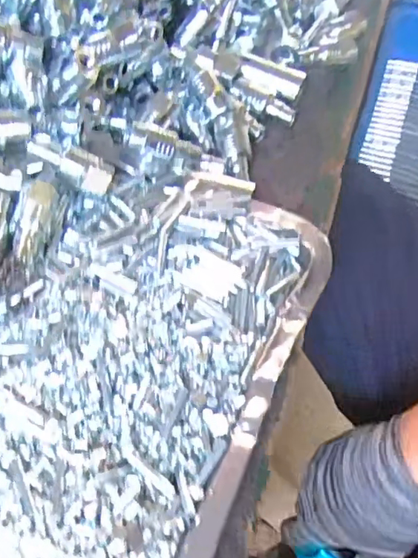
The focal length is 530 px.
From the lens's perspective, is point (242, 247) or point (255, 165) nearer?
point (242, 247)

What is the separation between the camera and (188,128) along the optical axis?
1.270 ft

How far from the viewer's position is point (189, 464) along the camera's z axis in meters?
0.244

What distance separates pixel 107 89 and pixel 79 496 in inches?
9.70

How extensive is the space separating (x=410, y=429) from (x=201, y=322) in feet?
0.678

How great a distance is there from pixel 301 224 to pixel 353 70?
187 mm

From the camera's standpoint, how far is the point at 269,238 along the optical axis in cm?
32.1

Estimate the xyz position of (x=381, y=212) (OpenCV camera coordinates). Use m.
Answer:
(0.153, -0.059, 0.507)

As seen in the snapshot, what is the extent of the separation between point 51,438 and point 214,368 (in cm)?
8.7

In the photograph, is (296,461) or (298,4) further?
(296,461)

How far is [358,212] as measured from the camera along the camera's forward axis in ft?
1.656

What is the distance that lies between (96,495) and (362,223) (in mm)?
364

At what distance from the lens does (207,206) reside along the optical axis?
1.070 ft

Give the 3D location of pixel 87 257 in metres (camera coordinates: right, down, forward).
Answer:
(-0.069, -0.012, 0.289)

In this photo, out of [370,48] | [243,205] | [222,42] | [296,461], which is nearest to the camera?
[243,205]

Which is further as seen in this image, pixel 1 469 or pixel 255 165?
pixel 255 165

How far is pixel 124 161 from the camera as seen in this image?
33.8 cm

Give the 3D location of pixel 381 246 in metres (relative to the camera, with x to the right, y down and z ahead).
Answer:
(0.154, -0.028, 0.506)

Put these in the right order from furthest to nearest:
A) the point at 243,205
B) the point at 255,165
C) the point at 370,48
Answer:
1. the point at 370,48
2. the point at 255,165
3. the point at 243,205

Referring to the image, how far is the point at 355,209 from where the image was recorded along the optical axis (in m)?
0.504

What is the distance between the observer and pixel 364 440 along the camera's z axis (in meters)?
0.403

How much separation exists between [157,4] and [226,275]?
0.208m

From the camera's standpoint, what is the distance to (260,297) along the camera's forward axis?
0.297 m
